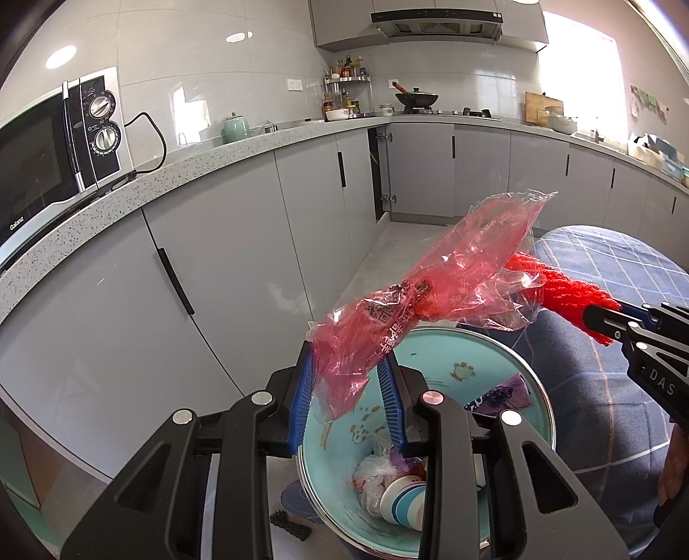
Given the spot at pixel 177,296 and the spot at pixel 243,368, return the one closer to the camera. the spot at pixel 177,296
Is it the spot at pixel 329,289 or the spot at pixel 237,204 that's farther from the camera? the spot at pixel 329,289
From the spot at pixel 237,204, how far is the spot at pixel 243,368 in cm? 41.4 centimeters
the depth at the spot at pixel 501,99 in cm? 147.5 centimeters
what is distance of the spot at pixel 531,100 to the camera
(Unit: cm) 130.7 centimeters
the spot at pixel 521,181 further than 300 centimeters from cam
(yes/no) no
